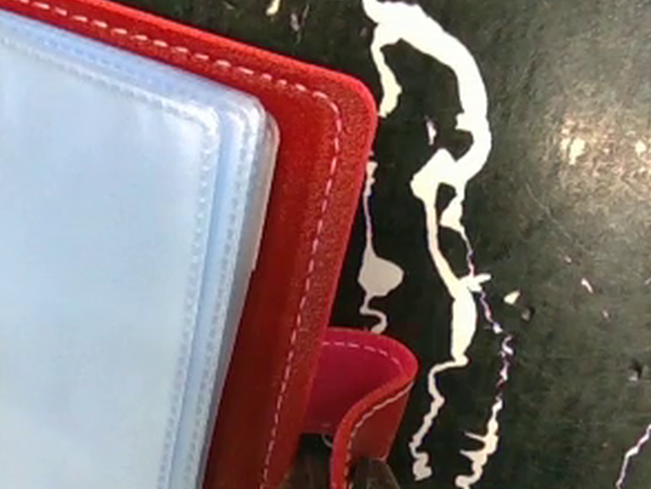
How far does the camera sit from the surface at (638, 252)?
Approximately 0.135 meters.
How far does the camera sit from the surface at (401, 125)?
Approximately 0.133 meters.
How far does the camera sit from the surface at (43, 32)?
Approximately 0.117 meters.
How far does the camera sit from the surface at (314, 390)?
Approximately 0.137 meters.
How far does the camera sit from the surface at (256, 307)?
Approximately 0.125 meters.
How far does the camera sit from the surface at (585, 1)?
Approximately 0.123 meters.
